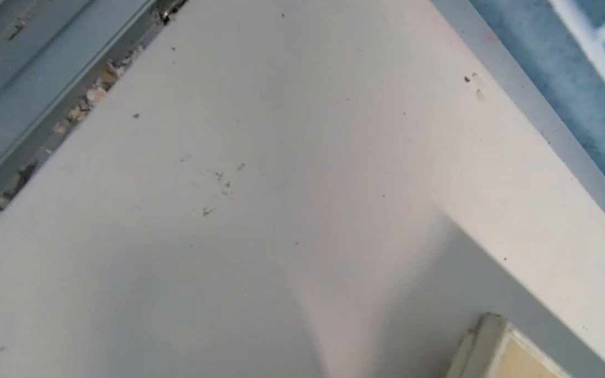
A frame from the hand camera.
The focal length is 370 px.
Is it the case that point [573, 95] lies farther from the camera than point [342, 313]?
yes
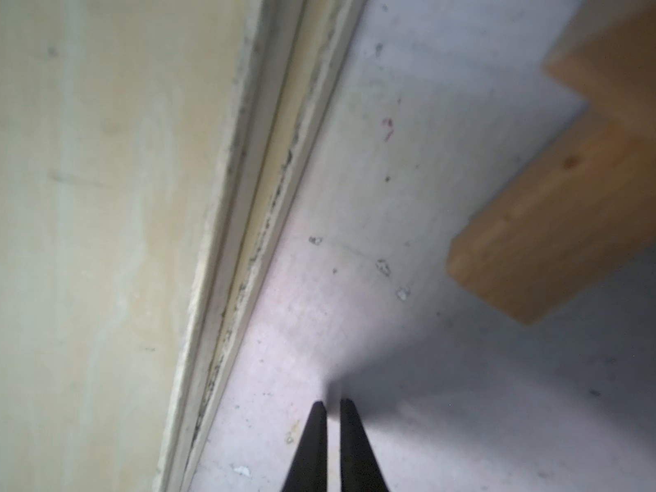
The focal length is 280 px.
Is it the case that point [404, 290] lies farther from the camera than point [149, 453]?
no
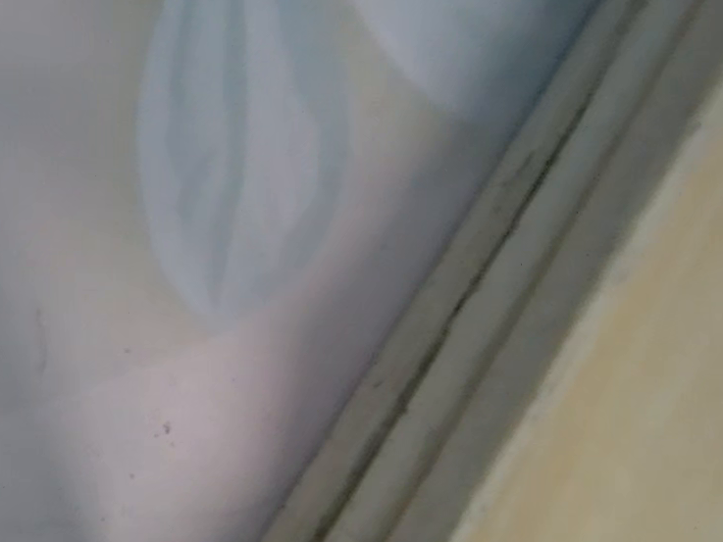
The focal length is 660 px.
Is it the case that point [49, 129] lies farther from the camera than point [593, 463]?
no
